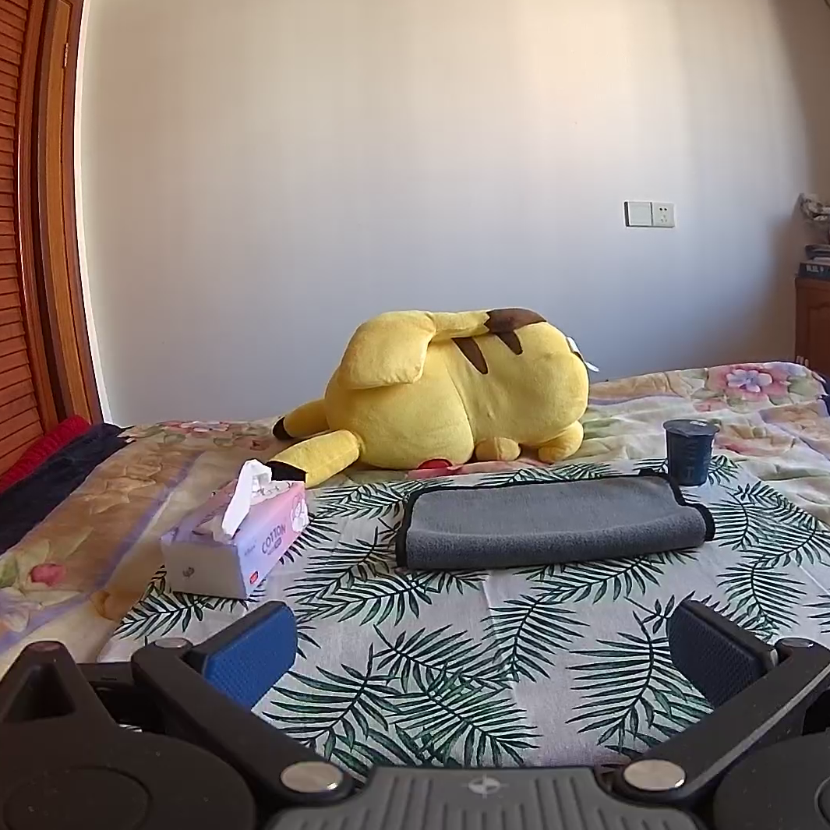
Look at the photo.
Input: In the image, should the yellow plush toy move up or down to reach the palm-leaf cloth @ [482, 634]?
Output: Down
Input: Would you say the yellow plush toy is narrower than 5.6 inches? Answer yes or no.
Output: No
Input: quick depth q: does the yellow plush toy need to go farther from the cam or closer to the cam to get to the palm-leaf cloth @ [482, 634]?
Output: Closer
